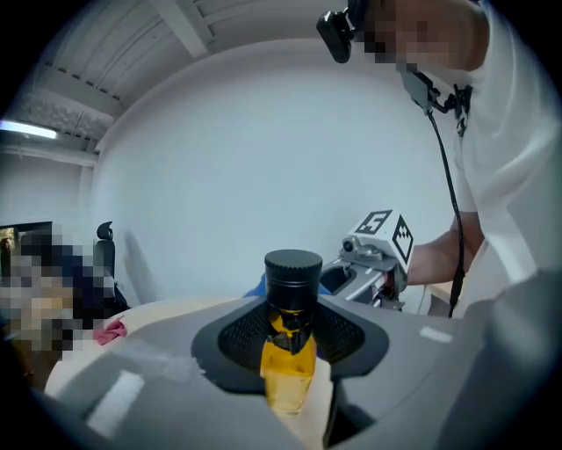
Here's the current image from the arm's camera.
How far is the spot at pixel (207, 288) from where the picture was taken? 756 mm
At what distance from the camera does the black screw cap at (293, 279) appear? 75 mm
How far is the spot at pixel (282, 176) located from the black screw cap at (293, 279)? 671 mm
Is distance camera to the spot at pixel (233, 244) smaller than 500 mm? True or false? false
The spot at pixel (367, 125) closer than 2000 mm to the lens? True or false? true
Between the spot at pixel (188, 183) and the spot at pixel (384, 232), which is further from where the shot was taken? the spot at pixel (188, 183)
